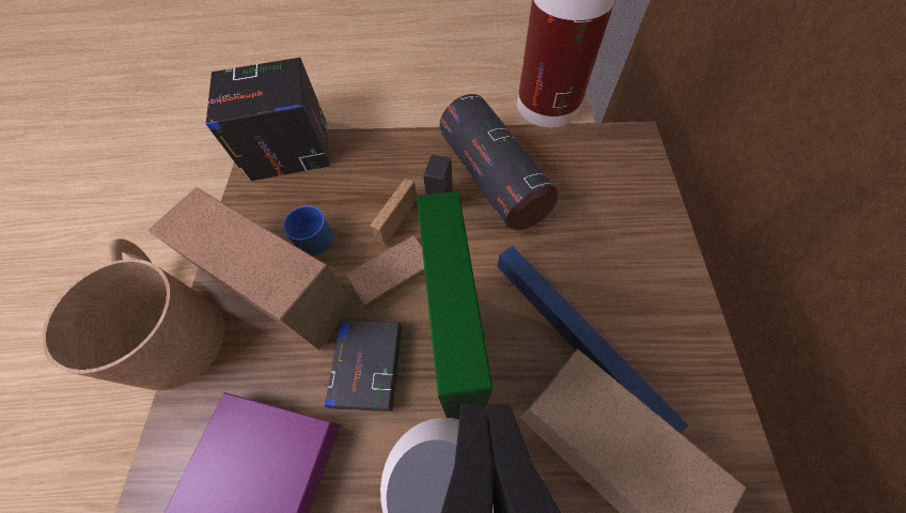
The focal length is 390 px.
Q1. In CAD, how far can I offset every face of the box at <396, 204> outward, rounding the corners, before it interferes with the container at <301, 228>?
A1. 3.9 centimeters

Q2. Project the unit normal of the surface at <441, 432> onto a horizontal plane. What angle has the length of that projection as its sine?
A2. 68°

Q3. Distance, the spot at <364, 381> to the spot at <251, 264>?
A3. 11.2 centimeters

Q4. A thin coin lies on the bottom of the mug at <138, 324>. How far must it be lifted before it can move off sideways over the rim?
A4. 6.4 centimeters

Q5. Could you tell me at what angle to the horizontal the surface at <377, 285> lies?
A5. 0°

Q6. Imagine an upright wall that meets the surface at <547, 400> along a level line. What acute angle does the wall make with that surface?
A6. 89°

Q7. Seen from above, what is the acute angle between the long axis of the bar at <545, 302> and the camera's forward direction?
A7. 35°

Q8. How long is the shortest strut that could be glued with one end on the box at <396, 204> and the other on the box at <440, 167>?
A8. 1.3 centimeters

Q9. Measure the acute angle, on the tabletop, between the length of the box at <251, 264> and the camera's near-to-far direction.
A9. 56°

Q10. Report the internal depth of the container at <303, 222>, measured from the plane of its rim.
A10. 2.3 centimeters

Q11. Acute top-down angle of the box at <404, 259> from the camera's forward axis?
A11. 59°

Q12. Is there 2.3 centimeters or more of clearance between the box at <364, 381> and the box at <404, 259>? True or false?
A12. False

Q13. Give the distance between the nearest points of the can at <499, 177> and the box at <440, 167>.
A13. 1.7 centimeters

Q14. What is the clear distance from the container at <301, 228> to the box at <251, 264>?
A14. 1.4 centimeters

